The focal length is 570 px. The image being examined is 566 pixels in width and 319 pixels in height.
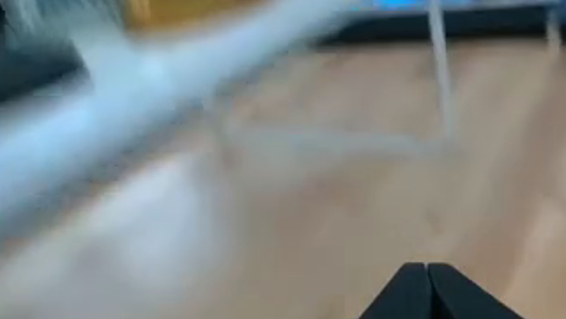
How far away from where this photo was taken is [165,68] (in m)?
0.19

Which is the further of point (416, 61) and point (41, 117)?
point (416, 61)

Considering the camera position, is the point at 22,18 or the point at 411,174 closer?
the point at 22,18

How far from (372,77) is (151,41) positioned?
39.5cm

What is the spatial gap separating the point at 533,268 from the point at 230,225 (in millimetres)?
202

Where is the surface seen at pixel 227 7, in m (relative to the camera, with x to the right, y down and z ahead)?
(-0.023, -0.067, 0.266)

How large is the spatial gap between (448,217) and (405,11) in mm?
433

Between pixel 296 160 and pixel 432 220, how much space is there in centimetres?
15.6

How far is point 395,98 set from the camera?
53.7 cm

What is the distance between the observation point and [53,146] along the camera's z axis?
152 mm

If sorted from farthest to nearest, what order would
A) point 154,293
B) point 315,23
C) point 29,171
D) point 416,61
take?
point 416,61
point 154,293
point 315,23
point 29,171

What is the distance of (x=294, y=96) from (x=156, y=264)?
282 mm

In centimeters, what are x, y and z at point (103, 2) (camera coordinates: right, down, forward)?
(-9.1, -8.1, 32.2)

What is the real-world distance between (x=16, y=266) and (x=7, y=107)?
25.3cm

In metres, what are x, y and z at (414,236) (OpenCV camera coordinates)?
(0.077, 0.045, 0.326)

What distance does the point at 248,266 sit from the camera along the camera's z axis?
34.4 centimetres

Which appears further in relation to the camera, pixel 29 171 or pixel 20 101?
pixel 20 101

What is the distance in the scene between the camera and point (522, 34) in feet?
1.99

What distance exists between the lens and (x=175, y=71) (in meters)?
0.19

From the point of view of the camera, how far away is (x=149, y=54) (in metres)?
0.22

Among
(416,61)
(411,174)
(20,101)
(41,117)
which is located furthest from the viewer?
(416,61)

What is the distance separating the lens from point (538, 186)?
1.108 ft

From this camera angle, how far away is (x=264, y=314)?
0.985ft
